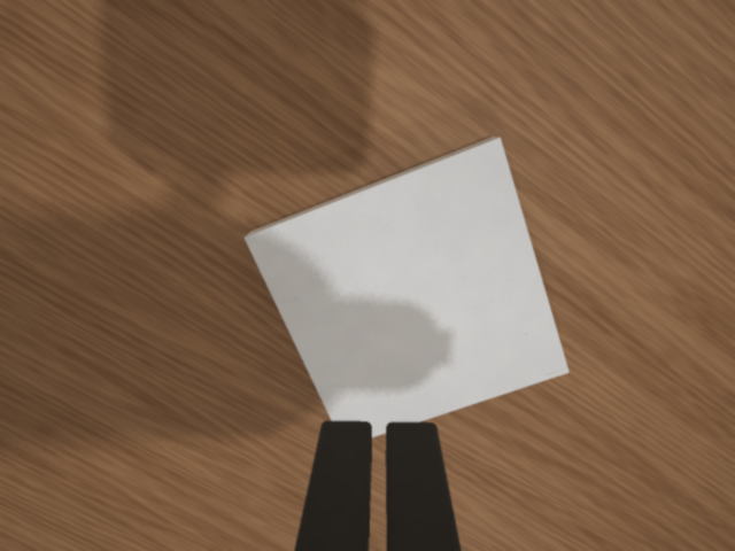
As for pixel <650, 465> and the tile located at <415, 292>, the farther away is pixel <650, 465>.
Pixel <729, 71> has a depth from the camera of 14 cm.
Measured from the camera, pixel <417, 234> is 15 cm away.
